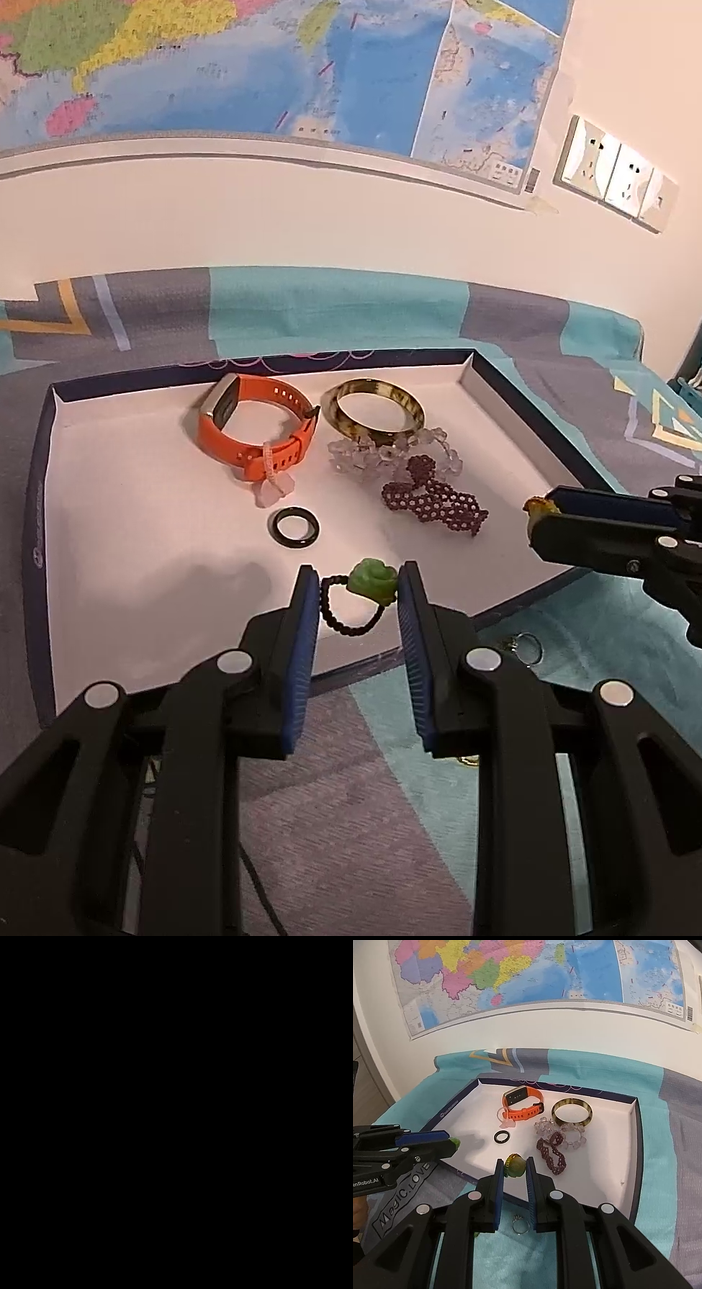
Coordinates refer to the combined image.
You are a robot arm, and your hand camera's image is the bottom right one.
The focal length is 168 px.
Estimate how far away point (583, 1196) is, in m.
0.150
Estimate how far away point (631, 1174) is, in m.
0.148
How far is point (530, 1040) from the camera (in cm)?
35.6
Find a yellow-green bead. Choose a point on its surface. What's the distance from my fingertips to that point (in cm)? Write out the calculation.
Where the fingertips would meet: at (514, 1168), depth ~ 12.9 cm
Yellow-green bead: at (515, 1166), depth ~ 12.0 cm
Forward = object depth - fingertip depth = 12.0 - 12.9 = -0.9 cm
Right of the fingertips ~ 0.1 cm
Down from the fingertips ~ -0.5 cm
Total distance = sqrt(forward**2 + right**2 + down**2) = sqrt((-0.9)**2 + 0.1**2 + (-0.5)**2) = 1.0 cm
